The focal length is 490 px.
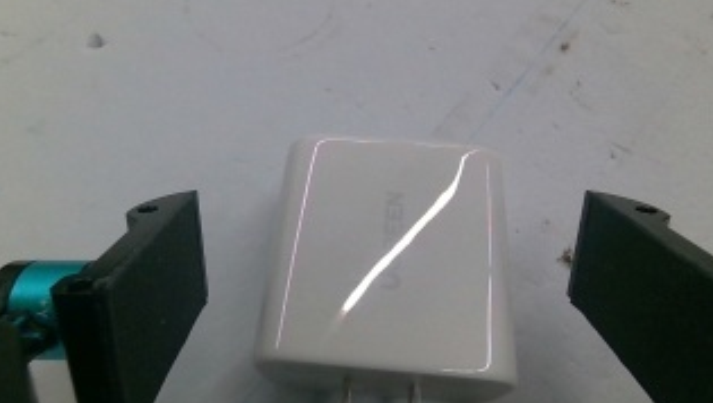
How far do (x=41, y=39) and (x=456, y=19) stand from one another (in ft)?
0.443

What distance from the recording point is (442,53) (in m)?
0.158

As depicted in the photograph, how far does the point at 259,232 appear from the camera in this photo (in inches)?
4.88

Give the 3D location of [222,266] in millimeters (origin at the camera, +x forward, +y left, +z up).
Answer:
(119, 33, -16)

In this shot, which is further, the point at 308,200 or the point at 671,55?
the point at 671,55

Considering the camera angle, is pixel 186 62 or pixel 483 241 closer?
pixel 483 241

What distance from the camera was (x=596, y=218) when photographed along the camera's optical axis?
0.092m

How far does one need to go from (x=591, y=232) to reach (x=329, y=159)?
0.173 ft

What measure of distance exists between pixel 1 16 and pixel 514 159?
17.1 cm

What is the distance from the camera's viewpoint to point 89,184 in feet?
0.425

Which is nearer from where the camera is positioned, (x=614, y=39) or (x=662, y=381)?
(x=662, y=381)

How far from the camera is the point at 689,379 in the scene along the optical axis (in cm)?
7.0

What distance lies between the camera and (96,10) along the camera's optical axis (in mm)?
164

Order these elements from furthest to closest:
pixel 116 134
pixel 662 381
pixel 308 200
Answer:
pixel 116 134, pixel 308 200, pixel 662 381

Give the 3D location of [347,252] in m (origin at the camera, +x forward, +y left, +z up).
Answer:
(0.092, 0.002, -0.010)

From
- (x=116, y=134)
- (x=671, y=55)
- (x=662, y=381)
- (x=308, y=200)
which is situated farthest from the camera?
(x=671, y=55)

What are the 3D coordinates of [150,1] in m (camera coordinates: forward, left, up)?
(0.167, 0.070, 0.068)

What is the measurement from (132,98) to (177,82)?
0.046 ft

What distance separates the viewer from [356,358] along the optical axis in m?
0.083

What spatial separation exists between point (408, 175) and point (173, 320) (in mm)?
53

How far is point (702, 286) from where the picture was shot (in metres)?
0.068

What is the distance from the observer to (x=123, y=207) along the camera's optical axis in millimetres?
126

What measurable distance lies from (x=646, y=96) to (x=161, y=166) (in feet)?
0.471
